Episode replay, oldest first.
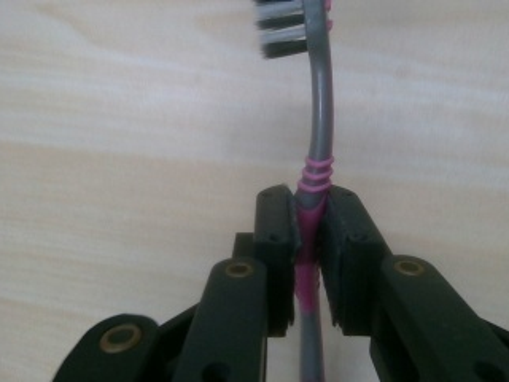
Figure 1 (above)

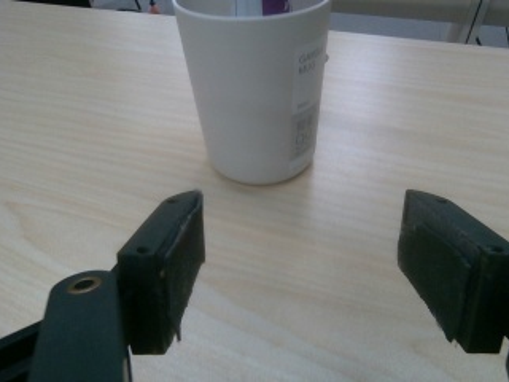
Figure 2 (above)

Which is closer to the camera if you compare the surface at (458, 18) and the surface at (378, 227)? The surface at (378, 227)
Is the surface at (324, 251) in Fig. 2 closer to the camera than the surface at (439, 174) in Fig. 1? No
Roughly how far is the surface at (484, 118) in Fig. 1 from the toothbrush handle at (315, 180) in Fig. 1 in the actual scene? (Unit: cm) 9.8 cm
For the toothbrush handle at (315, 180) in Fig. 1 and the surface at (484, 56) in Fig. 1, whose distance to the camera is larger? The surface at (484, 56) in Fig. 1
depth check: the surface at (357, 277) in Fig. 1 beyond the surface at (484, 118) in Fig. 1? No
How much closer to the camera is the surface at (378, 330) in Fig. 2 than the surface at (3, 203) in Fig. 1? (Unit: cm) 4.8 cm
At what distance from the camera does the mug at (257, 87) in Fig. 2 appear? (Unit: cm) 16.3 cm
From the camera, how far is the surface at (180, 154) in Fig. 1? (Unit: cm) 16.8 cm
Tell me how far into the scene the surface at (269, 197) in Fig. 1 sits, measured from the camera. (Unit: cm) 10.0 cm
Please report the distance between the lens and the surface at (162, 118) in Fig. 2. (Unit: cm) 27.6 cm
